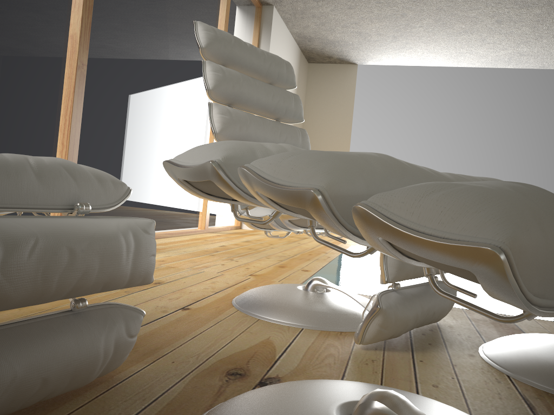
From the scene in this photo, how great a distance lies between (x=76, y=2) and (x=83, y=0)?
38 mm

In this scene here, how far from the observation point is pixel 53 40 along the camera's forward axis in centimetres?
226

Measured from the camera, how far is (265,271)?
236cm

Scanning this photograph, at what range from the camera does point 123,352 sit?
0.84 m

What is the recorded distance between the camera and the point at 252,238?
4.14m

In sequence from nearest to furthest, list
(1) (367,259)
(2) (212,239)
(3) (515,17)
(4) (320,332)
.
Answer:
1. (4) (320,332)
2. (1) (367,259)
3. (2) (212,239)
4. (3) (515,17)

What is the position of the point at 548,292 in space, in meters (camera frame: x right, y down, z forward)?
(0.19, 0.07, 0.34)

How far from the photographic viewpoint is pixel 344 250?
51 cm

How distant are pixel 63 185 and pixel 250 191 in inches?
16.9

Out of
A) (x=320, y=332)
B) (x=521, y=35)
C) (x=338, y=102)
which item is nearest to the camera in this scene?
(x=320, y=332)

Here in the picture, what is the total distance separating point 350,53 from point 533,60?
7.66 ft

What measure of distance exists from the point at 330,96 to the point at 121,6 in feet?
15.4

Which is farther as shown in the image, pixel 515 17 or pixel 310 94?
pixel 310 94

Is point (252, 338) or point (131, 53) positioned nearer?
point (252, 338)

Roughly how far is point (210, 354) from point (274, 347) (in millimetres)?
173

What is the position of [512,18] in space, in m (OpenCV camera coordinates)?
(2.43, -1.80, 4.95)

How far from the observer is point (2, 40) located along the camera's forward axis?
198 centimetres

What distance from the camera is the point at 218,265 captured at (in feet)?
7.96

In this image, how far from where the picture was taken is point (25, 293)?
63 cm

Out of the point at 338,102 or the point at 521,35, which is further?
the point at 338,102

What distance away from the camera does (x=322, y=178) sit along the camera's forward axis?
422mm

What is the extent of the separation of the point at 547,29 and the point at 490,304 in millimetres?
4296

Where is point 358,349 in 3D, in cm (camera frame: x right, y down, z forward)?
(21, 40, 122)
